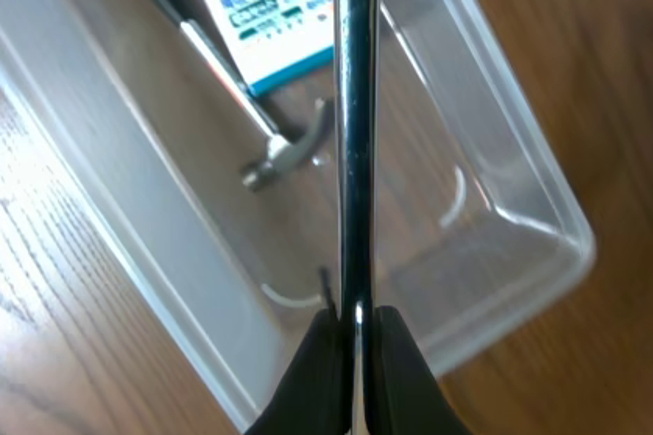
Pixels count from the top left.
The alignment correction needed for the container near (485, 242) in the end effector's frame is 9 centimeters right and 11 centimeters down.
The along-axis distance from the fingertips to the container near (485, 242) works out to 21 centimeters.
